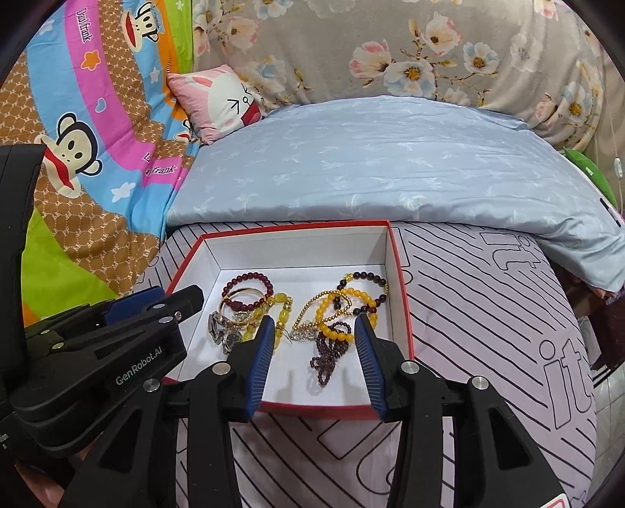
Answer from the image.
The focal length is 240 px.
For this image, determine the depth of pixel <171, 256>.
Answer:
Roughly 37.2 cm
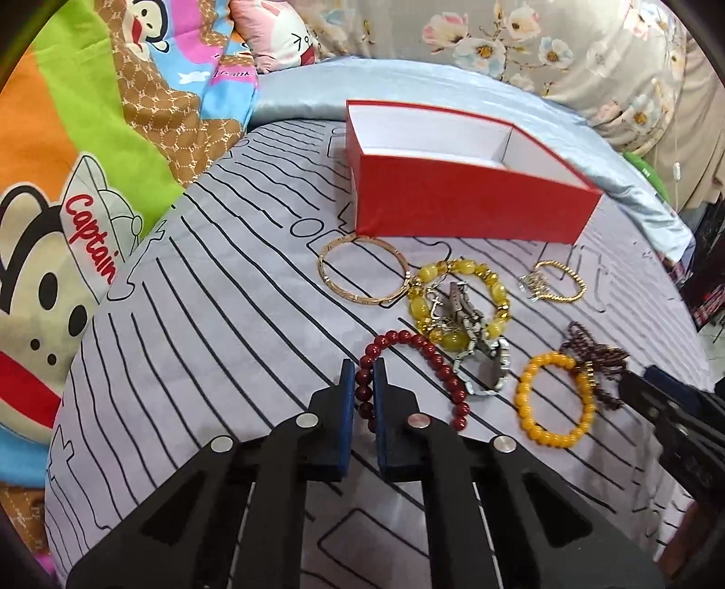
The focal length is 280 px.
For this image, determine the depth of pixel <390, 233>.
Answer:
Roughly 20.6 cm
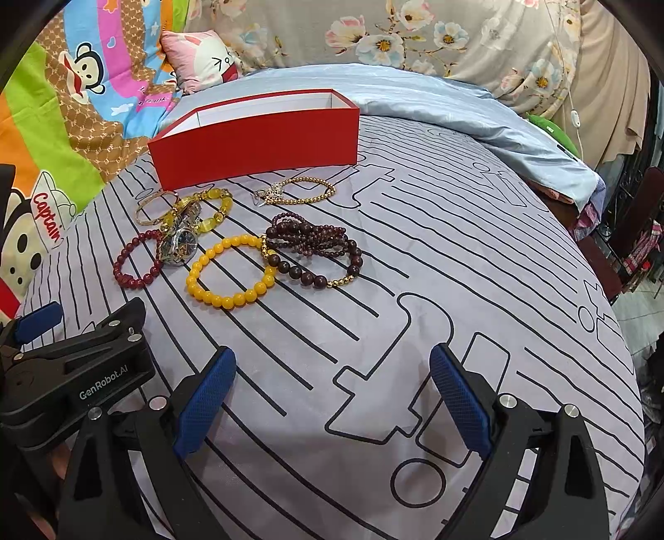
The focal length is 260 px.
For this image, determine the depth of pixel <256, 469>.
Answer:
Roughly 8.8 cm
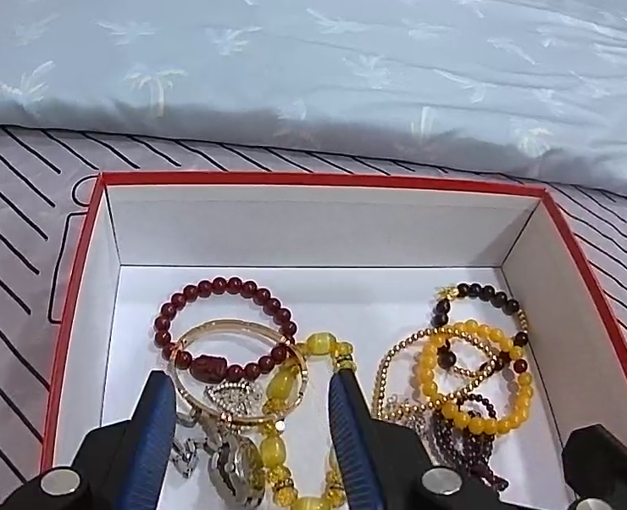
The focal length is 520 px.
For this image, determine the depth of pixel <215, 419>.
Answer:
Roughly 21.1 cm
